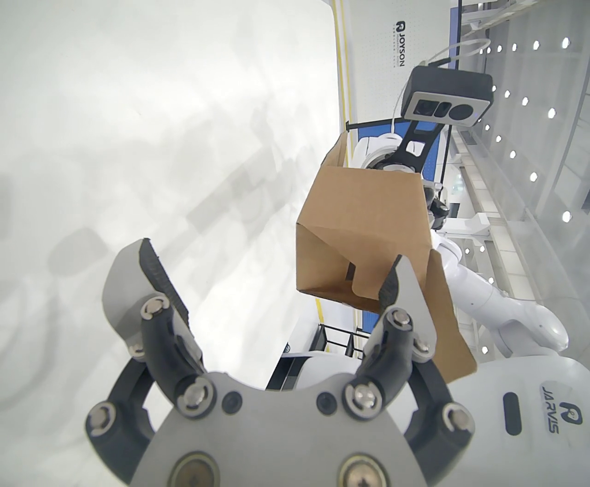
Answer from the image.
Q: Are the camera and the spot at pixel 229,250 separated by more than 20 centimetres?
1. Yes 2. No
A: 1.
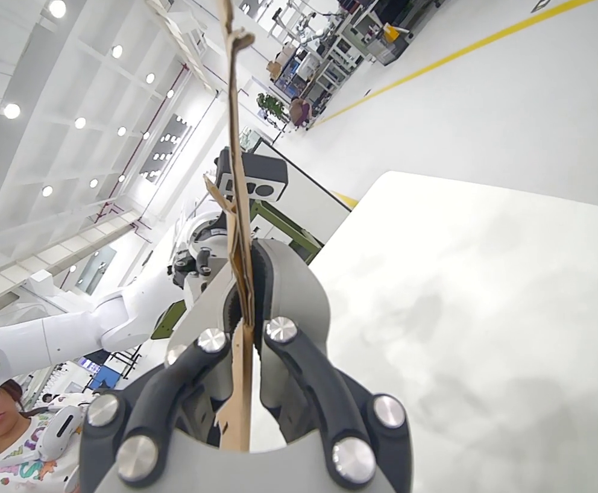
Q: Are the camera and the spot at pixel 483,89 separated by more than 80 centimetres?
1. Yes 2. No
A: 1.
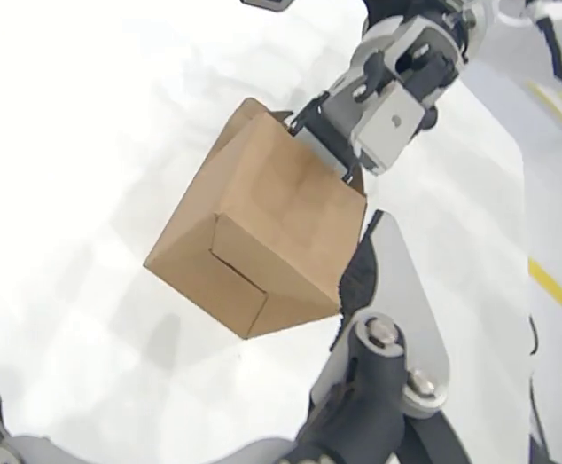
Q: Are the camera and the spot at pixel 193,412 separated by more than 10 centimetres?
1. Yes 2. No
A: 1.
